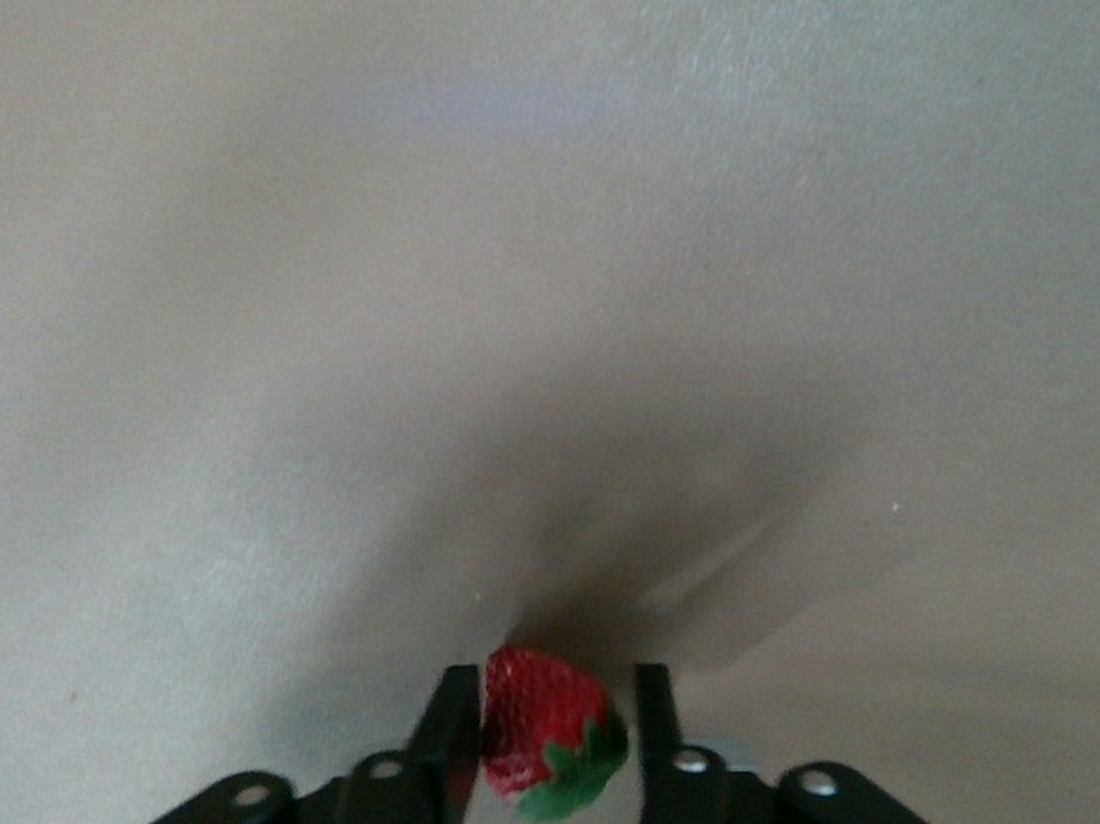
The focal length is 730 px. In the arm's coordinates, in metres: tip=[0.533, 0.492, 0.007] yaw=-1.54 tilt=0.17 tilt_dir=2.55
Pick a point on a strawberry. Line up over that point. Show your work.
Strawberry: at (552, 746)
Where the gripper would land: (557, 699)
Gap right in the picture: about 0.002 m
Gap up in the picture: about 0.003 m
Picture right, in the arm's axes = (cos(yaw), sin(yaw)) = (cos(-1.54), sin(-1.54)) = (0.031, -1.000)
Picture up, in the arm's axes = (-sin(yaw), cos(yaw)) = (1.000, 0.031)
Move = gap right * picture right + gap up * picture up = 0.002 * (0.031, -1.000) + 0.003 * (1.000, 0.031) = (0.003, -0.002) m
Goal = tip + move = (0.533, 0.492) + (0.003, -0.002) = (0.536, 0.490) m
Length of the move = sqrt(0.003^2 + (-0.002)^2) = 0.004 m
Already lined up (within 0.02 m)? 0.004 < 0.02, so yes
